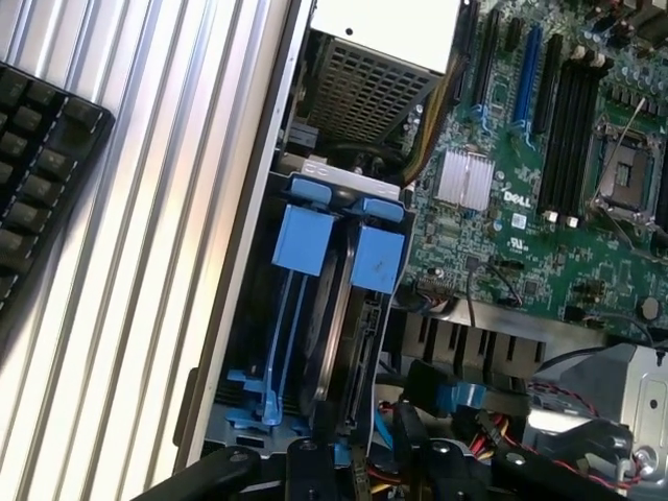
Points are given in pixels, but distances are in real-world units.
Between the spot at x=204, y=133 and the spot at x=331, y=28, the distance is 0.181 m.
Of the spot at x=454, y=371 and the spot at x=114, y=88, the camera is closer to the spot at x=454, y=371.
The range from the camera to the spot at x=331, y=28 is 0.167 m.
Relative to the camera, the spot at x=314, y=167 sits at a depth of 0.173 m.
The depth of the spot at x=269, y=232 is 0.174 m.
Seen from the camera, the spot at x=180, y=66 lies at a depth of 0.316 m.
